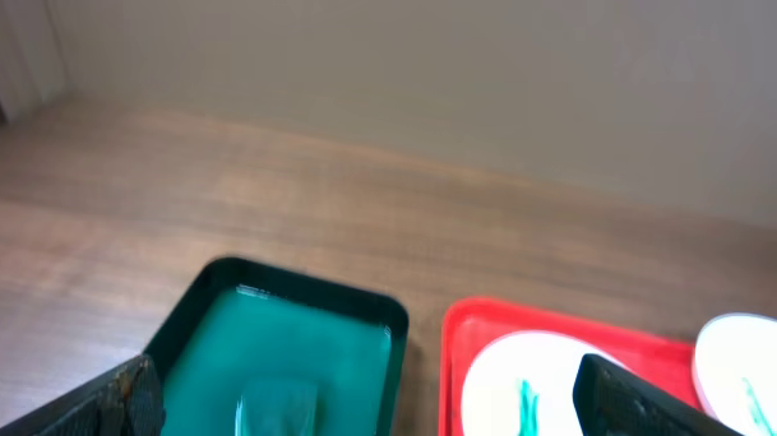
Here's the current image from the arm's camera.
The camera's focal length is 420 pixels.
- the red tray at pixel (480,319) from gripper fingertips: 0.339 metres
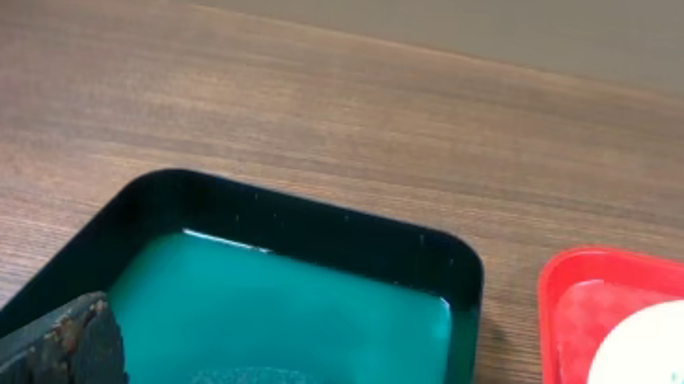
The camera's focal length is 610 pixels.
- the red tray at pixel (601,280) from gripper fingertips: 0.290 metres
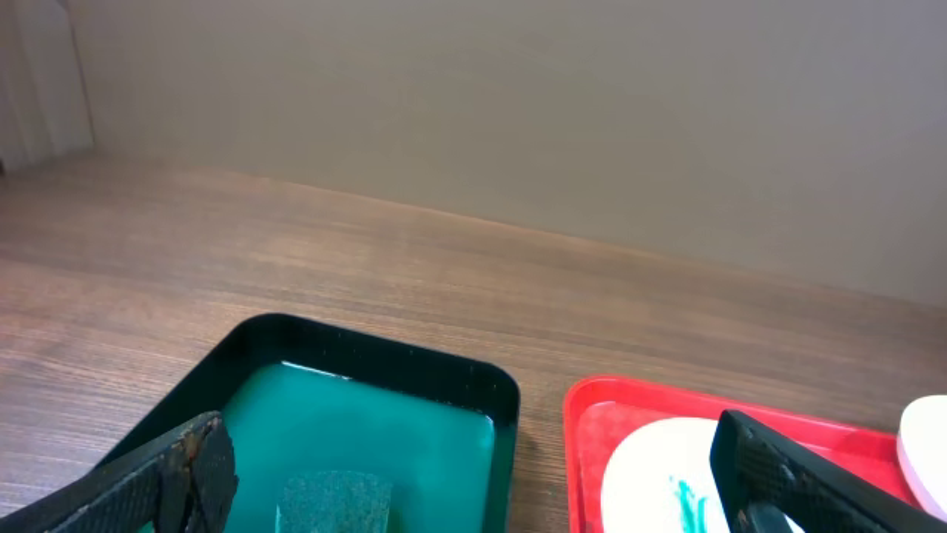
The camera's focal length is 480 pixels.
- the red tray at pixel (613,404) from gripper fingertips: 0.289 metres
